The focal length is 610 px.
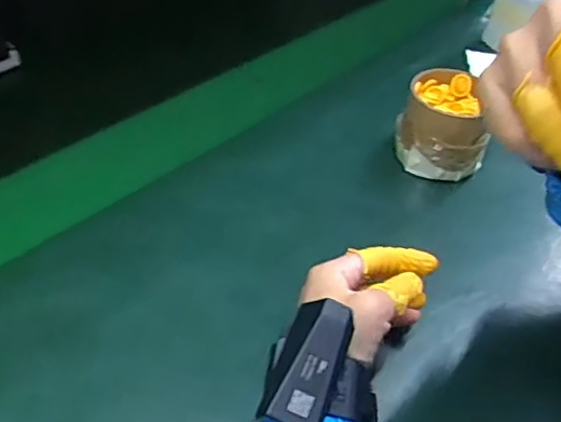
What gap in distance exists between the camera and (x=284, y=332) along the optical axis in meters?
0.436

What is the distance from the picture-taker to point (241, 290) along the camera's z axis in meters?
0.462

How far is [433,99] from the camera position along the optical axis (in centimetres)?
55.3

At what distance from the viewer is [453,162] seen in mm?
546

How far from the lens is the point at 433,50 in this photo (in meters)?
0.739

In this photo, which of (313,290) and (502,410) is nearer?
(313,290)

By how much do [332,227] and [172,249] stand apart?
0.452 ft

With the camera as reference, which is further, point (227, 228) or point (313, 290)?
point (227, 228)

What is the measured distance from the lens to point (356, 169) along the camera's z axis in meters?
0.579

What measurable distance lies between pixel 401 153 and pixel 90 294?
1.018ft

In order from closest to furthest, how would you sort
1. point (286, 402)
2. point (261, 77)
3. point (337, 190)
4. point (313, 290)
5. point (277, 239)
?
point (286, 402) → point (313, 290) → point (277, 239) → point (337, 190) → point (261, 77)

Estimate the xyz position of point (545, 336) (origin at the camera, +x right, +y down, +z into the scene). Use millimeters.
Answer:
(208, 98, 476)

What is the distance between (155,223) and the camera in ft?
1.629

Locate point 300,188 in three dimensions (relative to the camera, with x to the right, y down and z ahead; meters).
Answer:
(0.018, -0.020, 0.548)

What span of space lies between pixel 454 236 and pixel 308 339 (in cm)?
26.2

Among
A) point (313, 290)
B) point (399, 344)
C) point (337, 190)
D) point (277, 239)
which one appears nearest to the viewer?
point (313, 290)

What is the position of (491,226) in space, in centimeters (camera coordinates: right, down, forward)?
(18.7, 1.3, 53.7)

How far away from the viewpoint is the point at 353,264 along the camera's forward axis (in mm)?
404

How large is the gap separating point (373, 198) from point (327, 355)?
26.5cm

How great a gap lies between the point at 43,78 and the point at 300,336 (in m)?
0.524

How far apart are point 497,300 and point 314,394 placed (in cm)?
23.1

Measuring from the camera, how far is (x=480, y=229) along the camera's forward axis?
53.7cm

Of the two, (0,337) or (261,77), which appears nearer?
(0,337)
